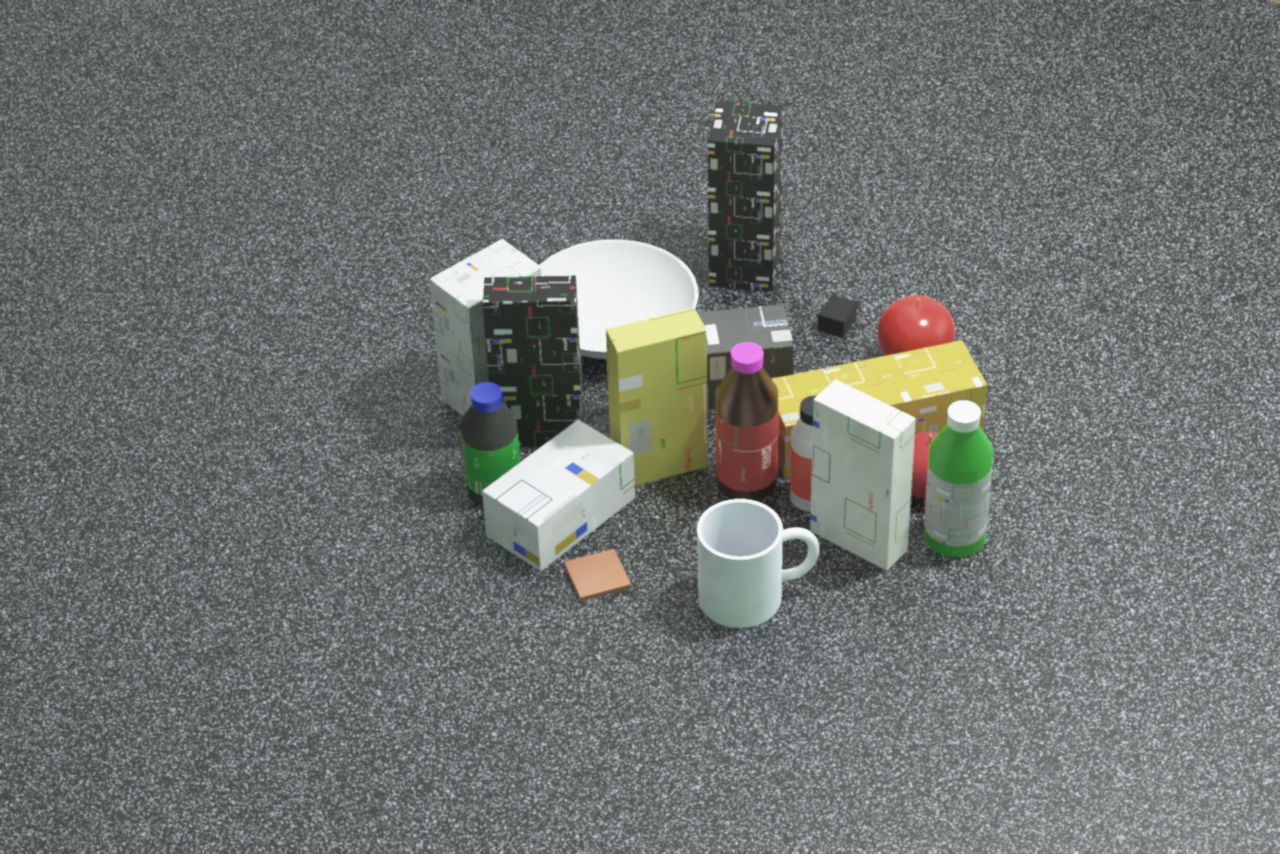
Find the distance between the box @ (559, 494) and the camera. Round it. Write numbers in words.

Two hundred fifty-six centimetres

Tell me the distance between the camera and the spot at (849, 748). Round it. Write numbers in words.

Two hundred forty centimetres

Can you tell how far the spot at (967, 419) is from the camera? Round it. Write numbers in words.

Two hundred forty-eight centimetres

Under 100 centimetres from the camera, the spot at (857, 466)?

Nope

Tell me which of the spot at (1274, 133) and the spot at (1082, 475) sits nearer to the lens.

The spot at (1082, 475)

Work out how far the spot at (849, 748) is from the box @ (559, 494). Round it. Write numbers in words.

Thirty-nine centimetres

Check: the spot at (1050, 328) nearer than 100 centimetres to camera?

Nope

